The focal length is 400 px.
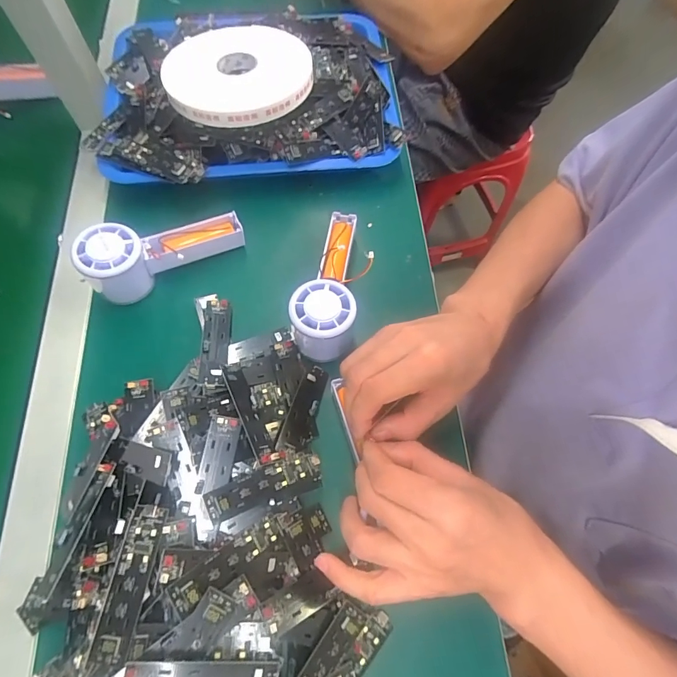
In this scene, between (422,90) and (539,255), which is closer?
(539,255)

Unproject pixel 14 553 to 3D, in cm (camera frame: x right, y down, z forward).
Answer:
(-26.2, 17.4, 32.7)

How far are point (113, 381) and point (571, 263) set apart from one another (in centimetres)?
42.4

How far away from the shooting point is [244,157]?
1.426 ft

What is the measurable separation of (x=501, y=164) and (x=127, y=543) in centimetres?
101.3

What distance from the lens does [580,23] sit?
2.179 ft

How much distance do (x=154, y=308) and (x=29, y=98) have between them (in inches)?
13.29

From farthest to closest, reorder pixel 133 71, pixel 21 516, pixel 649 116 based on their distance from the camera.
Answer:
pixel 133 71 → pixel 21 516 → pixel 649 116

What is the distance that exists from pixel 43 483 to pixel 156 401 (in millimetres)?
118

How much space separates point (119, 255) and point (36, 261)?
80.5 cm

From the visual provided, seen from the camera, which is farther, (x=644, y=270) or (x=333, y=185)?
(x=333, y=185)

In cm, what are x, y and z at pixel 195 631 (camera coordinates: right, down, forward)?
(-9.2, 18.8, 25.9)

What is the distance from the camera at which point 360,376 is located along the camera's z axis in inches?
11.54

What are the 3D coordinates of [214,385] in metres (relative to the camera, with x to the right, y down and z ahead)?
(-0.108, 0.041, 0.349)

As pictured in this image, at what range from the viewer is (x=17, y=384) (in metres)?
1.025

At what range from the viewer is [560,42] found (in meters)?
0.687

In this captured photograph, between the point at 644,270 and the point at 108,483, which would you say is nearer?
the point at 644,270

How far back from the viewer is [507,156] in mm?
932

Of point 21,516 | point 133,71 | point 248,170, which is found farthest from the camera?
point 133,71

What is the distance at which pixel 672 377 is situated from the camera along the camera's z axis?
23.1cm

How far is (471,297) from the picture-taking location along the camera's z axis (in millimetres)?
341

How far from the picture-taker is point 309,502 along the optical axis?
1.115 ft

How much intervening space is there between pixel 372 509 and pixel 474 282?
8.26 inches
